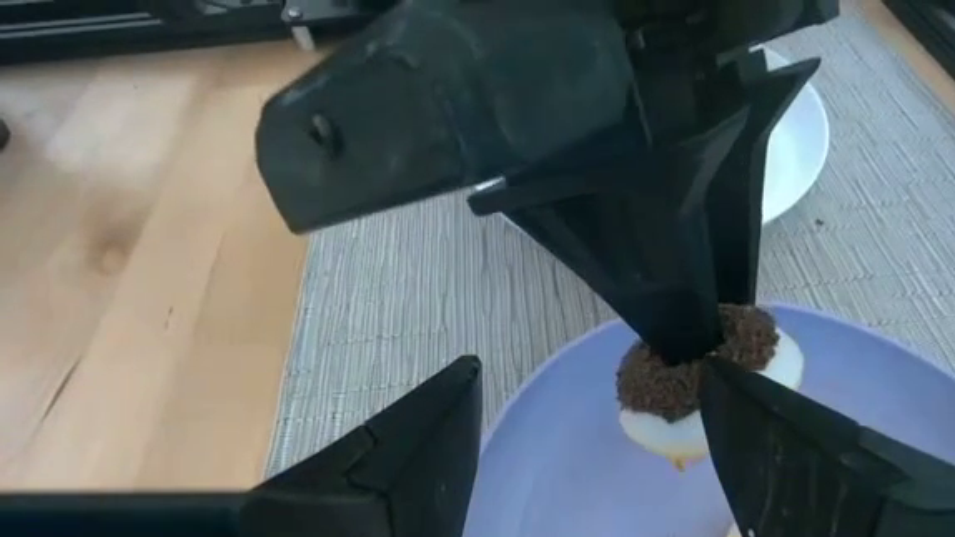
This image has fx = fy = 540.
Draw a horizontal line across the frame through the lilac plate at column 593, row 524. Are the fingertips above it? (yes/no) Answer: yes
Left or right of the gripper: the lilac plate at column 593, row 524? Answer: right
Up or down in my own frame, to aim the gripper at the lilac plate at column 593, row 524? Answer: down
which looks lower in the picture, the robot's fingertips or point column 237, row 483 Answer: point column 237, row 483
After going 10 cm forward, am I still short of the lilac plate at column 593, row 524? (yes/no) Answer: no
